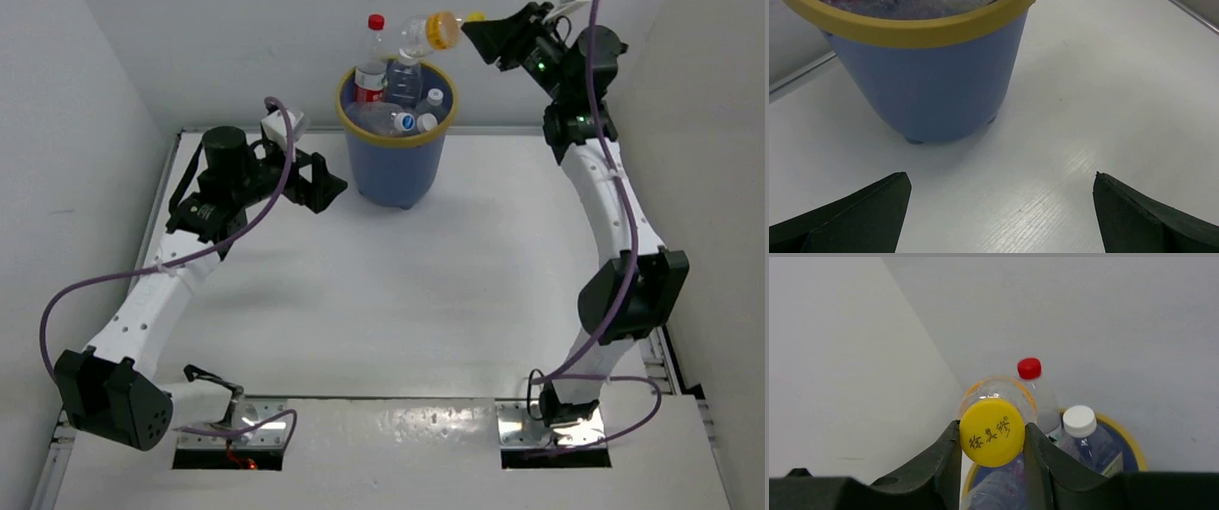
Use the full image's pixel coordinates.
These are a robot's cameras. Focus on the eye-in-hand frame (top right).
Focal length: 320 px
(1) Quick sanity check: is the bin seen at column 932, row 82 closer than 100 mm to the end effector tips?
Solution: No
